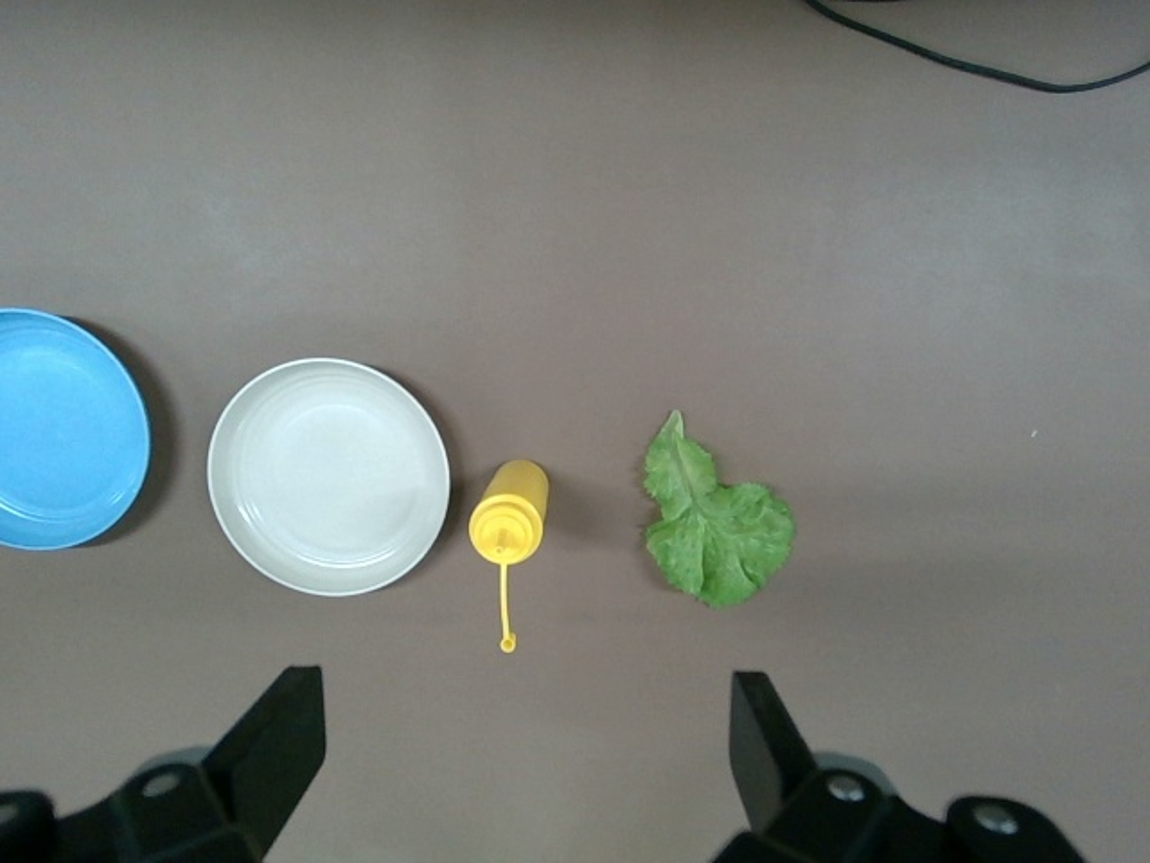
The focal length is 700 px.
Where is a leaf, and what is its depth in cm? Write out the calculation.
Location: (719, 529)
Endpoints: (643, 471), (769, 578)
Size in the image = √((769 - 643)² + (578 - 471)²) = 165 px
Physical size ≈ 14.3 cm
Distance from the camera = focal length × physical size / size in the image = 700 × 14.3 / 165 = 60.7 cm
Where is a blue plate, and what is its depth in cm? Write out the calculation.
Location: (54, 434)
Endpoints: (76, 324), (76, 545)
Size in the image = 545 - 324 = 221 px
Physical size ≈ 18.3 cm
Distance from the camera = focal length × physical size / size in the image = 700 × 18.3 / 221 = 58.0 cm
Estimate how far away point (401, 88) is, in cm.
54.2
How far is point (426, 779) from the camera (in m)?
0.633
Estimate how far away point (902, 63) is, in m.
0.537
